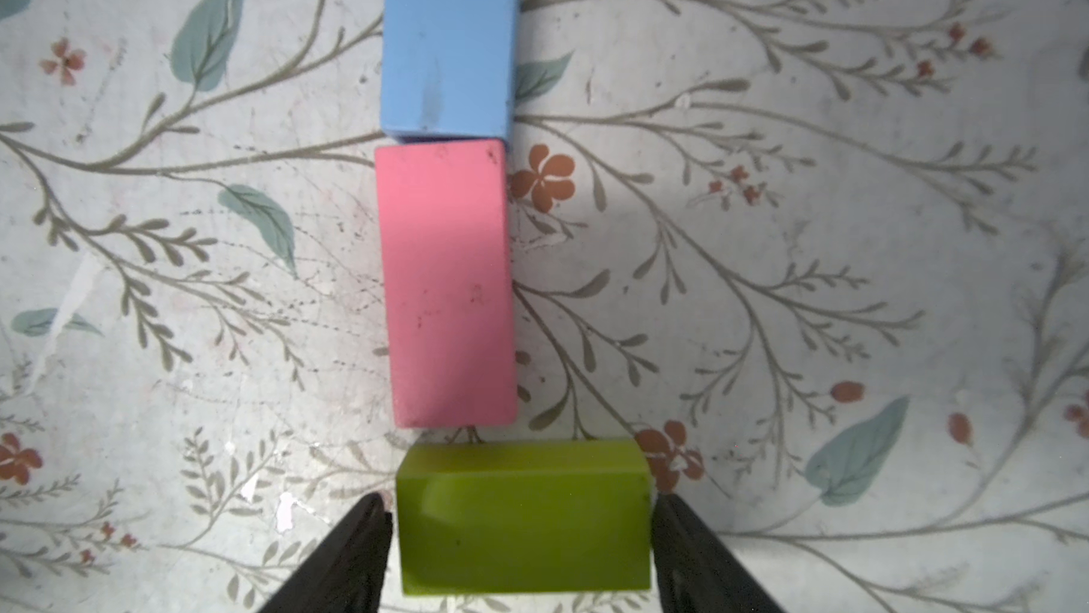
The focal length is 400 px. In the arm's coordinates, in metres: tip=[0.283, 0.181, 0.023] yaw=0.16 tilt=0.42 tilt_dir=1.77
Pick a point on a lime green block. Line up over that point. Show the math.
Lime green block: pixel (523, 519)
Spot straight below the gripper: (526, 516)
Offset right in the picture ≈ -0.001 m
Offset up in the picture ≈ 0.001 m
Picture right, in the arm's axes = (cos(yaw), sin(yaw)) = (cos(0.16), sin(0.16)) = (0.987, 0.159)
Picture up, in the arm's axes = (-sin(yaw), cos(yaw)) = (-0.159, 0.987)
Move = offset right × picture right + offset up × picture up = -0.001 × (0.987, 0.159) + 0.001 × (-0.159, 0.987) = (-0.001, 0.001) m
New position = tip + move = (0.283, 0.181) + (-0.001, 0.001) = (0.282, 0.182) m
Distance to move = √((-0.001)² + 0.001²) = 0.001 m
Already lined up (within 0.02 m)? 0.001 < 0.02, so yes
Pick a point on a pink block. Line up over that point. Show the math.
Pink block: pixel (445, 283)
Spot straight below the gripper: (526, 516)
Offset right in the picture ≈ -0.019 m
Offset up in the picture ≈ 0.052 m
Picture right, in the arm's axes = (cos(yaw), sin(yaw)) = (cos(0.16), sin(0.16)) = (0.987, 0.159)
Picture up, in the arm's axes = (-sin(yaw), cos(yaw)) = (-0.159, 0.987)
Move = offset right × picture right + offset up × picture up = -0.019 × (0.987, 0.159) + 0.052 × (-0.159, 0.987) = (-0.027, 0.048) m
New position = tip + move = (0.283, 0.181) + (-0.027, 0.048) = (0.256, 0.229) m
Distance to move = √((-0.027)² + 0.048²) = 0.055 m
Already lined up (within 0.02 m)? 0.055 ≥ 0.02, so no
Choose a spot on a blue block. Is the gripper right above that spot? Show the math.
Blue block: pixel (448, 34)
Spot straight below the gripper: (526, 516)
Offset right in the picture ≈ -0.017 m
Offset up in the picture ≈ 0.101 m
Picture right, in the arm's axes = (cos(yaw), sin(yaw)) = (cos(0.16), sin(0.16)) = (0.987, 0.159)
Picture up, in the arm's axes = (-sin(yaw), cos(yaw)) = (-0.159, 0.987)
Move = offset right × picture right + offset up × picture up = -0.017 × (0.987, 0.159) + 0.101 × (-0.159, 0.987) = (-0.033, 0.097) m
New position = tip + move = (0.283, 0.181) + (-0.033, 0.097) = (0.250, 0.278) m
Distance to move = √((-0.033)² + 0.097²) = 0.102 m
Lined up (within 0.02 m)? 0.102 ≥ 0.02, so no
